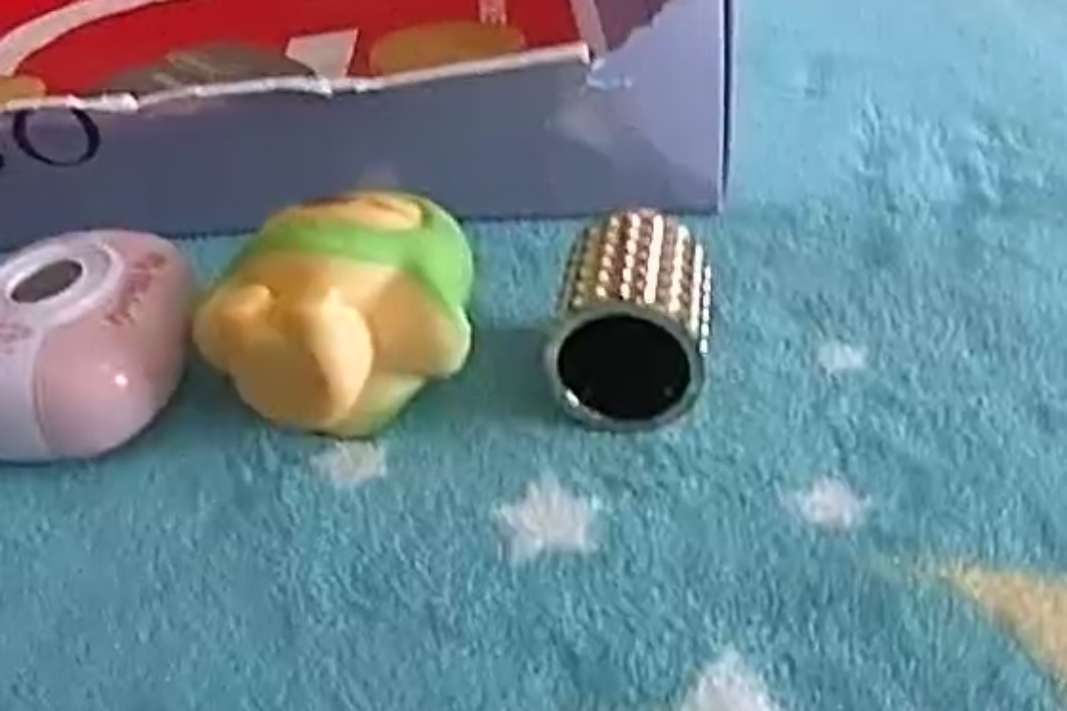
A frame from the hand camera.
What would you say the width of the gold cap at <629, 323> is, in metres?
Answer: 0.023m.
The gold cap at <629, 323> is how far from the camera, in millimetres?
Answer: 178mm.
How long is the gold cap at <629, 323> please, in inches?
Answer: 1.4in.
